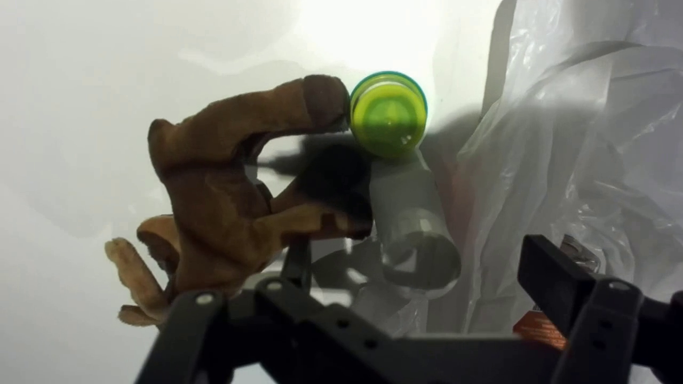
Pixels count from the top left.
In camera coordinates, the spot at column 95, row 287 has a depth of 13 inches.
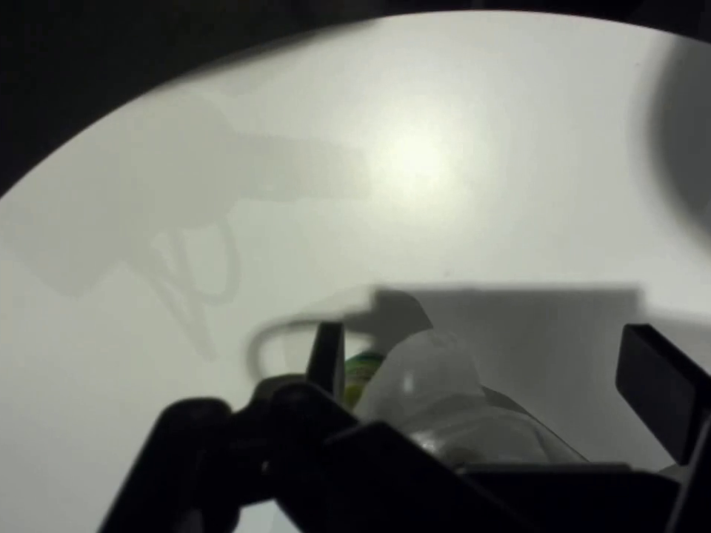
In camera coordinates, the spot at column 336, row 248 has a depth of 15 inches.
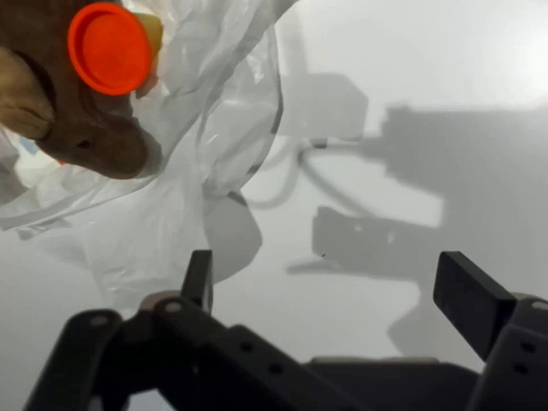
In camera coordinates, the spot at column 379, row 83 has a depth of 11 inches.
